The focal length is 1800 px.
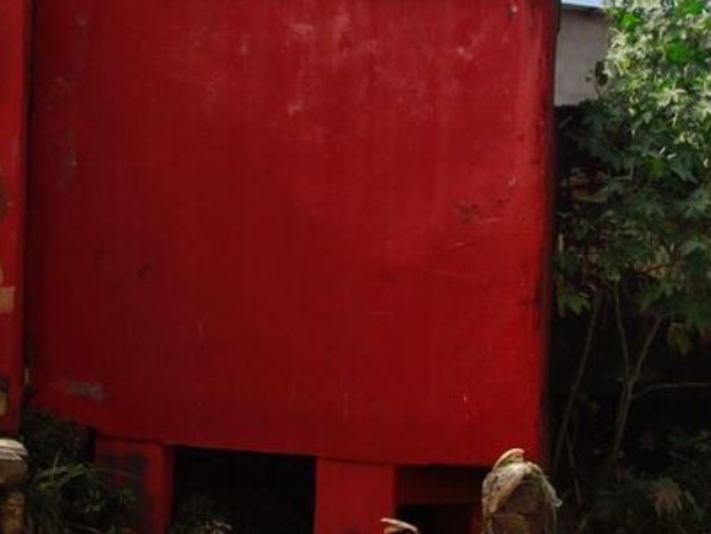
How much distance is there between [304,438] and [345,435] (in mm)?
223

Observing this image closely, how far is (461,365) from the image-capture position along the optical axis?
30.1ft

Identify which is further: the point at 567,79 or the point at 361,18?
the point at 567,79

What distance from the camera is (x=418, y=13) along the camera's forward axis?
9428mm

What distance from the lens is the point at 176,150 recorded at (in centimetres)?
960

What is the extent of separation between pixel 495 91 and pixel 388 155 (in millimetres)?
637

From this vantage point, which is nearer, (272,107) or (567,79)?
(272,107)

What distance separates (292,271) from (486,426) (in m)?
1.29

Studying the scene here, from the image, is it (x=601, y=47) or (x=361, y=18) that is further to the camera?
(x=601, y=47)

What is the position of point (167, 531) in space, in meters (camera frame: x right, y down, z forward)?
(-0.99, 1.39, 9.41)

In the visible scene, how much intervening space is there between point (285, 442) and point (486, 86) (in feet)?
6.91

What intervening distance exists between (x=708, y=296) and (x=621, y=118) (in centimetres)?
111

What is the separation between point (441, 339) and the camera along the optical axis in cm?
920

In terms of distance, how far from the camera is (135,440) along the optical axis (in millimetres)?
9490

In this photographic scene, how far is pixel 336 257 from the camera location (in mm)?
9377

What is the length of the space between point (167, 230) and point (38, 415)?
119cm

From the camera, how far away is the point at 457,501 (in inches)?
380

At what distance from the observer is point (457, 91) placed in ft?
30.6

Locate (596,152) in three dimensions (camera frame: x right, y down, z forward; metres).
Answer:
(1.35, -0.64, 10.23)

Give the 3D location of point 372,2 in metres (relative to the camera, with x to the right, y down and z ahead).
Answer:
(0.09, -1.37, 9.49)

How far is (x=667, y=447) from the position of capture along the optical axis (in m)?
11.5
